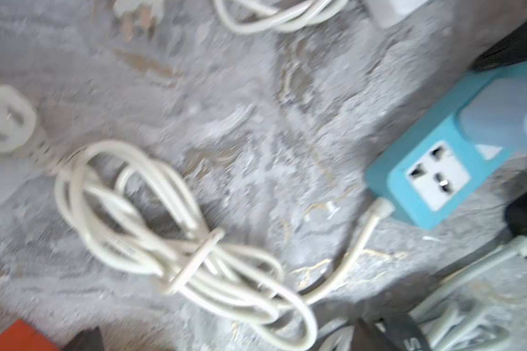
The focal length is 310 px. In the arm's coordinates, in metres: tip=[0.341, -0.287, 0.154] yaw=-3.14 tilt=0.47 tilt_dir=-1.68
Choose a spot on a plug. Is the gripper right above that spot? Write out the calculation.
Plug: at (0, 121)
Where the gripper would land: (218, 242)
Offset right in the picture ≈ -0.119 m
Offset up in the picture ≈ 0.071 m
Picture right, in the arm's axes = (cos(yaw), sin(yaw)) = (cos(-3.14), sin(-3.14)) = (-1.000, -0.002)
Picture up, in the arm's axes = (-sin(yaw), cos(yaw)) = (0.002, -1.000)
Move = offset right × picture right + offset up × picture up = -0.119 × (-1.000, -0.002) + 0.071 × (0.002, -1.000) = (0.119, -0.071) m
New position = tip + move = (0.341, -0.287) + (0.119, -0.071) = (0.460, -0.358) m
Length of the move = √(0.119² + (-0.071)²) = 0.139 m
Lined up (within 0.02 m)? 0.139 ≥ 0.02, so no
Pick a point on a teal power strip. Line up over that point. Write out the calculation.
Teal power strip: at (429, 171)
Where the gripper would land: (218, 242)
Offset right in the picture ≈ 0.142 m
Offset up in the picture ≈ 0.043 m
Picture right, in the arm's axes = (cos(yaw), sin(yaw)) = (cos(-3.14), sin(-3.14)) = (-1.000, -0.002)
Picture up, in the arm's axes = (-sin(yaw), cos(yaw)) = (0.002, -1.000)
Move = offset right × picture right + offset up × picture up = 0.142 × (-1.000, -0.002) + 0.043 × (0.002, -1.000) = (-0.142, -0.043) m
New position = tip + move = (0.341, -0.287) + (-0.142, -0.043) = (0.199, -0.330) m
Length of the move = √((-0.142)² + (-0.043)²) = 0.148 m
Lined up already (within 0.02 m)? 0.148 ≥ 0.02, so no
